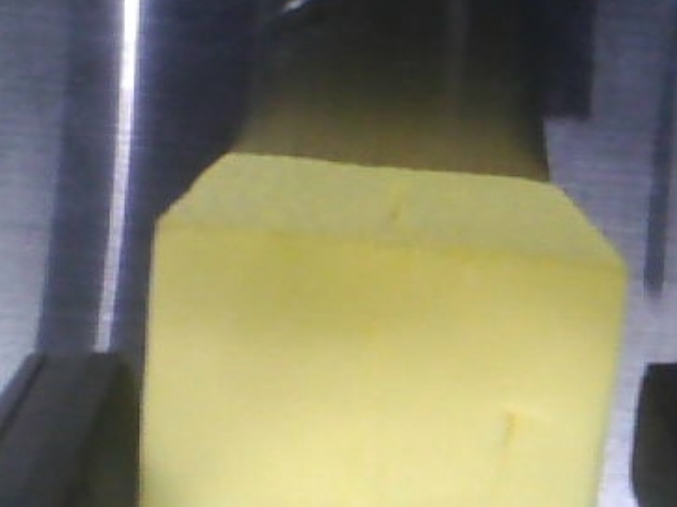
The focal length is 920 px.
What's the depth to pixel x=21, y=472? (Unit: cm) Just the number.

8.9

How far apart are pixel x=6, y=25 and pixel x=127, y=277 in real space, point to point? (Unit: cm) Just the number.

4.8

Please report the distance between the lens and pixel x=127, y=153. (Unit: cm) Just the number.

16.2

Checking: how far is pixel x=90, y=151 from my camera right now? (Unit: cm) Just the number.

16.3

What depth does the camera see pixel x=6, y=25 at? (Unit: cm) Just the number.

15.7

